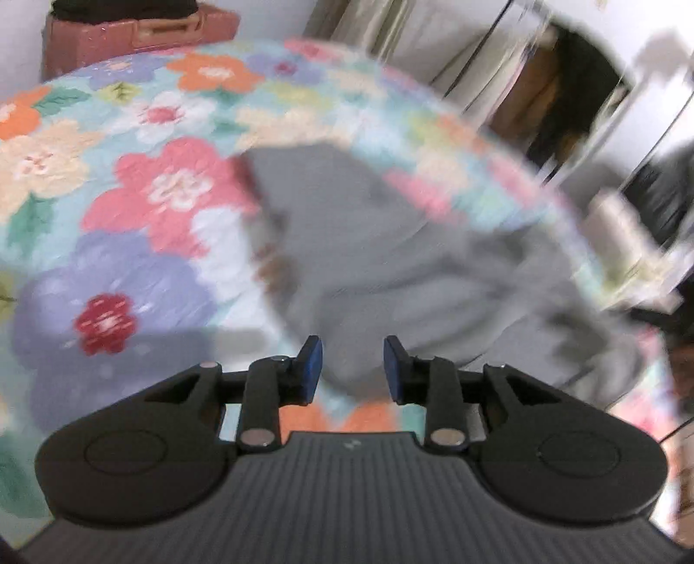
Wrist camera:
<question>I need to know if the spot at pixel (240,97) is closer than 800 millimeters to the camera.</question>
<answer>Yep.</answer>
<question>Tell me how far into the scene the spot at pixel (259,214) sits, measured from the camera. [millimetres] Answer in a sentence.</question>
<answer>The spot at pixel (259,214) sits about 293 millimeters away.</answer>
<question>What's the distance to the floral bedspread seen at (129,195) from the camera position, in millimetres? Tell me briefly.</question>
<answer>Somewhere near 244 millimeters.</answer>
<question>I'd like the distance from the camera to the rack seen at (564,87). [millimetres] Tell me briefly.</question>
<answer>861 millimeters or so.</answer>
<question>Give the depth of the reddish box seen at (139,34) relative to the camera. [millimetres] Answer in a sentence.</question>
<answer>It's 403 millimeters away.</answer>
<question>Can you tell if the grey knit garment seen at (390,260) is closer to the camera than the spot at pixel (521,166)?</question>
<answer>Yep.</answer>
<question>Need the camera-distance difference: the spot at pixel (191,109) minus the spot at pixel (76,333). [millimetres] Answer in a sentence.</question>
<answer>The gap is 193 millimeters.</answer>
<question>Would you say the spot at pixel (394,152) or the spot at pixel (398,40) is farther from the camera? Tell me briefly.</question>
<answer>Farther: the spot at pixel (398,40)</answer>
